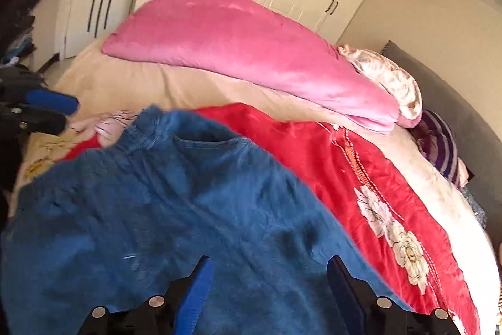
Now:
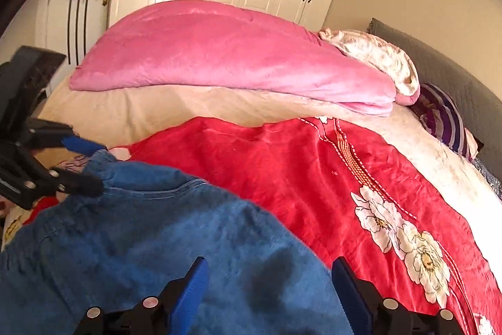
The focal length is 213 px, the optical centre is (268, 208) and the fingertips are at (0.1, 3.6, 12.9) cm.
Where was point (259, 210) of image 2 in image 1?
[299, 181]
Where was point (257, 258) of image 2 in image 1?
[291, 220]
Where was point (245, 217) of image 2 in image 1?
[286, 185]
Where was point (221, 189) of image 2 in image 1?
[267, 153]
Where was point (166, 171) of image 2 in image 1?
[215, 126]
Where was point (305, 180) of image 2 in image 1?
[321, 170]
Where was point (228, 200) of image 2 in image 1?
[273, 166]
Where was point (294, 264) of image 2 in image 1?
[319, 227]
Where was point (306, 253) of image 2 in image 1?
[330, 219]
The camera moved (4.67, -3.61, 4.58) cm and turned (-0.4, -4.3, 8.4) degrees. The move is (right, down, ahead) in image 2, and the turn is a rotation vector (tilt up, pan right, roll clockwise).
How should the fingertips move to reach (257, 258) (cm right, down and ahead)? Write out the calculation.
In image 1: (291, 220)
Lens distortion: small
With the camera's turn undone = (291, 220) rotated by (0.4, 4.3, -8.4) degrees = (309, 214)
Disparity in x = 309 - 257 = 52 px
Pixels from centre = 309 - 268 = 41 px
Depth = (focal length · move right - pixels from centre · move ahead) / disparity = (213 · 4.67 - 41 · 4.58) / 52 = (994.71 - 187.78) / 52 = 806.93 / 52 = 15.5 cm
Right of the camera = (x - centre x) · depth / focal length = (257 - 268) · 15.5 / 213 = -0.8 cm
Down from the camera = (y - centre y) · depth / focal length = (258 - 208) · 15.5 / 213 = 3.6 cm
Offset = (right, down, depth) - fingertips = (-0.8, 3.6, 15.5) - (0.1, 3.6, 12.9) = (-0.9, 0.0, 2.6) cm
Between the fingers? no
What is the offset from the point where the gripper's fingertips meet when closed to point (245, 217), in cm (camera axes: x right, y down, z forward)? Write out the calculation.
In image 1: (286, 185)
Lens distortion: small
With the camera's turn undone = (286, 185) rotated by (0.4, 4.3, -8.4) degrees = (298, 180)
Disparity in x = 298 - 245 = 53 px
Pixels from centre = 298 - 268 = 30 px
Depth = (focal length · move right - pixels from centre · move ahead) / disparity = (213 · 4.67 - 30 · 4.58) / 53 = (994.71 - 137.4) / 53 = 857.31 / 53 = 16.2 cm
Right of the camera = (x - centre x) · depth / focal length = (245 - 268) · 16.2 / 213 = -1.7 cm
Down from the camera = (y - centre y) · depth / focal length = (217 - 208) · 16.2 / 213 = 0.7 cm
Offset = (right, down, depth) - fingertips = (-1.7, 0.7, 16.2) - (0.1, 3.6, 12.9) = (-1.8, -2.9, 3.3) cm
Between the fingers? no
